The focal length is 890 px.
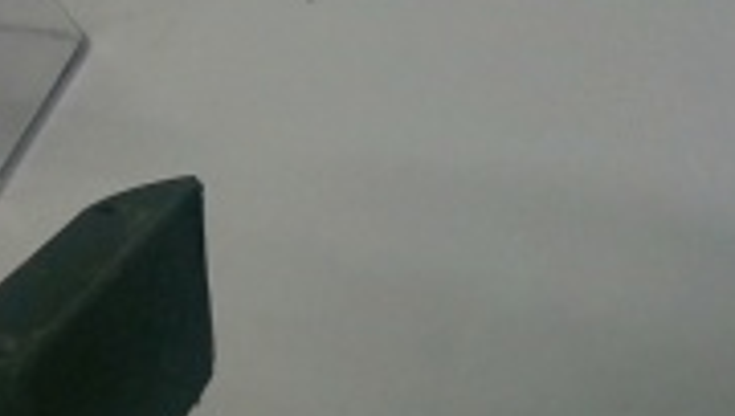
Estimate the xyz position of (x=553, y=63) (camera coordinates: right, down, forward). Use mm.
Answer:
(42, -33, 196)

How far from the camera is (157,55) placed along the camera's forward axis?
9.25 inches

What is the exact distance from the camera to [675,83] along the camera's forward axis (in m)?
0.183

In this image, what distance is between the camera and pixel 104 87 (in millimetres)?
234

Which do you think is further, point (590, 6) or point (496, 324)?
point (590, 6)

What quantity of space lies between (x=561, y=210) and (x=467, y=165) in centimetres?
2.3

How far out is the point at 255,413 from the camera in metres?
0.174

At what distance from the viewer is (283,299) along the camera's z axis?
0.186m

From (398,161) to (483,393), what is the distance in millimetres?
57

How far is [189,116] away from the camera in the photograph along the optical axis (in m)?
0.220

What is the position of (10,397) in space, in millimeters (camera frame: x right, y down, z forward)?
(-25, 14, 68)

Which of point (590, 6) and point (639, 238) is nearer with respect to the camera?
point (639, 238)

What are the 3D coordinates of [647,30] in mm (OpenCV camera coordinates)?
(63, -40, 192)

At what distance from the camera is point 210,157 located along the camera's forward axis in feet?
0.693

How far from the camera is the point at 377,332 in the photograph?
17.5 centimetres

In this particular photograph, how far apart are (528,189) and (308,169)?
0.166ft

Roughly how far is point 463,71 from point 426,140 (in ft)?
0.065

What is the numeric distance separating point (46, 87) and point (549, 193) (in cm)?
13.6

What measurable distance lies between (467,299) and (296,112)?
0.066 metres

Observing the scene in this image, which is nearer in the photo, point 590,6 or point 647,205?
point 647,205

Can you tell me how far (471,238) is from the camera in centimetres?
17.9
